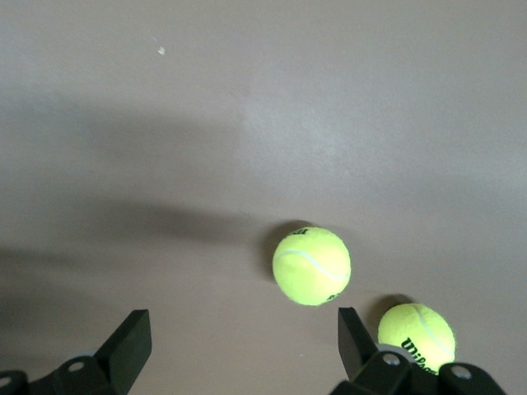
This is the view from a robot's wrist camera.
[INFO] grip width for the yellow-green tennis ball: 0.065 m
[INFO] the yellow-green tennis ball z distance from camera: 0.251 m
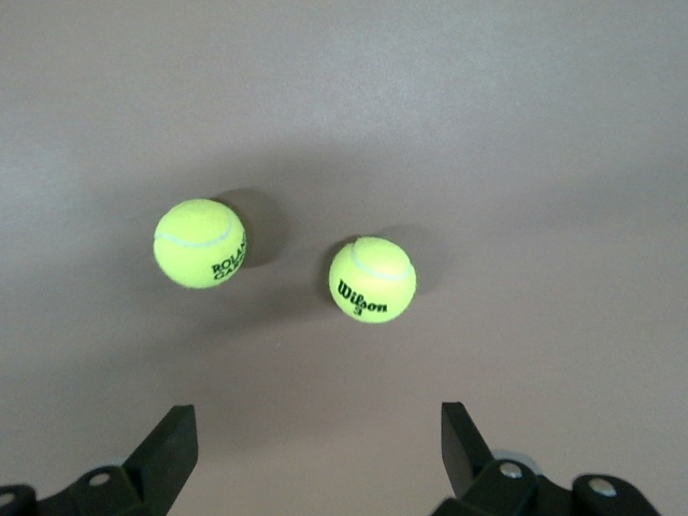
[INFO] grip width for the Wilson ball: 0.067 m
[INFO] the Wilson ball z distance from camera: 0.303 m
